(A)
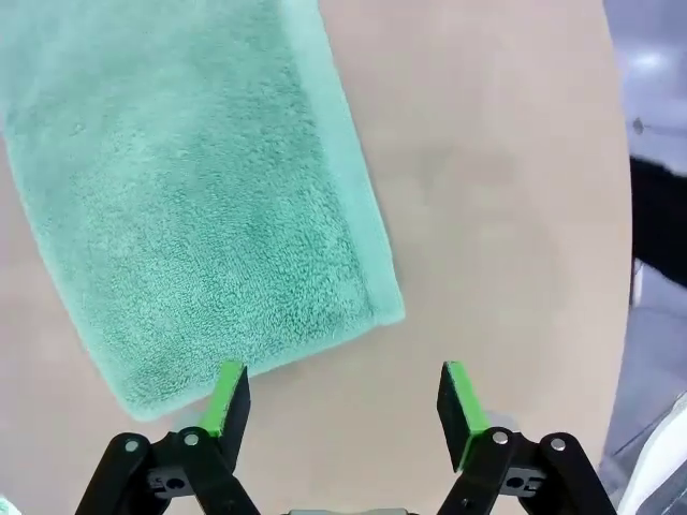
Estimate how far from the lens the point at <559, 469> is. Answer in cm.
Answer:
7.7cm from the camera.
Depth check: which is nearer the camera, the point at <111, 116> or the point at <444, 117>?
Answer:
The point at <111, 116>, it seems.
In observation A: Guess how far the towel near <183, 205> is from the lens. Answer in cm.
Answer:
About 18.1cm from the camera.
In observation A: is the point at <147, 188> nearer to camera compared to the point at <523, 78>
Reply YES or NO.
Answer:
YES
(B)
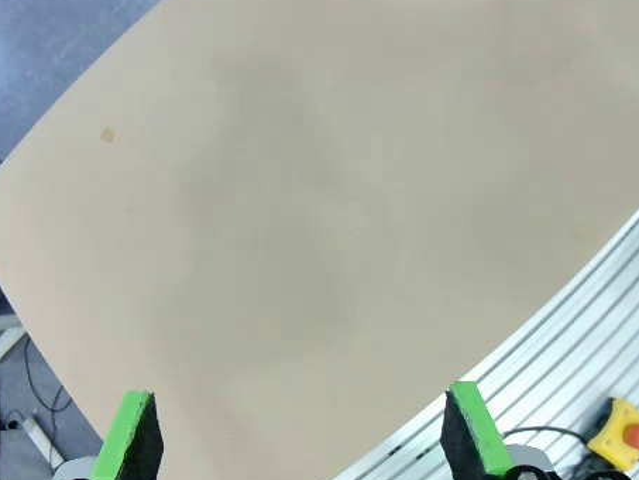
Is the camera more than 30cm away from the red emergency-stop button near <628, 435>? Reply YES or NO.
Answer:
YES
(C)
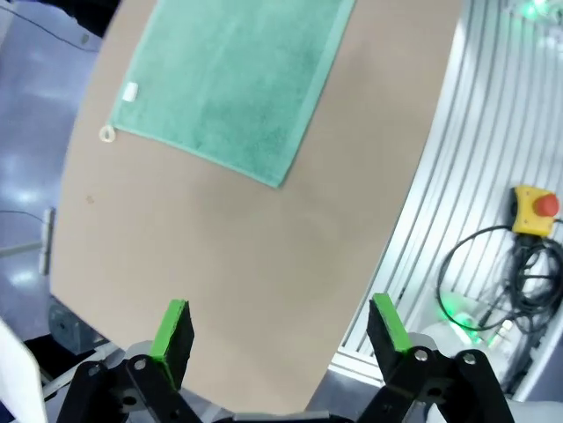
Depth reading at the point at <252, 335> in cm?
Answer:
Looks like 46.8cm.
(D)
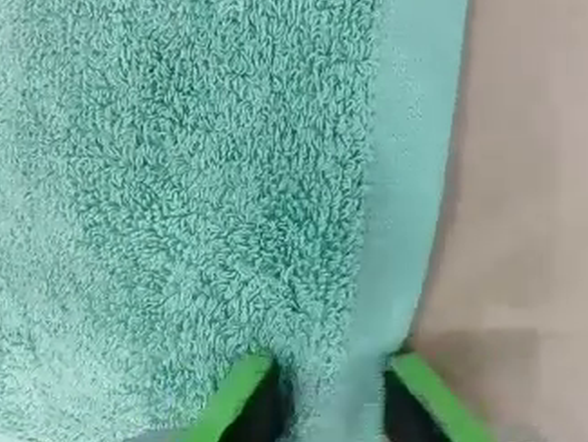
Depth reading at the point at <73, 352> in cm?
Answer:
Roughly 15.8cm.
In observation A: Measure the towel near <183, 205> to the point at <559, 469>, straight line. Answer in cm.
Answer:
They're about 18.8cm apart.
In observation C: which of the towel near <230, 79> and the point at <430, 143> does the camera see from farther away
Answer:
That's the point at <430, 143>.
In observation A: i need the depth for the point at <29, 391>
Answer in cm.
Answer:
18.5cm from the camera.
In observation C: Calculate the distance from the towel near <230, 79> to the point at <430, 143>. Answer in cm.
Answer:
About 34.9cm, straight-line.
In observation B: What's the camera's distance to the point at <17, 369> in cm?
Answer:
The camera is 156.1cm from the point at <17, 369>.
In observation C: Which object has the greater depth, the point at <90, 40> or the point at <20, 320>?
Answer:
the point at <20, 320>
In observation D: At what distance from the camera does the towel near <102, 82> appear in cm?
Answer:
Looks like 13.5cm.
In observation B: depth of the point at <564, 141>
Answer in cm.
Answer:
Approximately 53.7cm.
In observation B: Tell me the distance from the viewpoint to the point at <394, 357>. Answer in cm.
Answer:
It's 54.4cm away.
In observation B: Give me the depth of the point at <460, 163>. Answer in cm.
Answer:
Depth: 55.0cm.
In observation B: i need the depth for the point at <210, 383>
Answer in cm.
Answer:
That's 56.6cm.
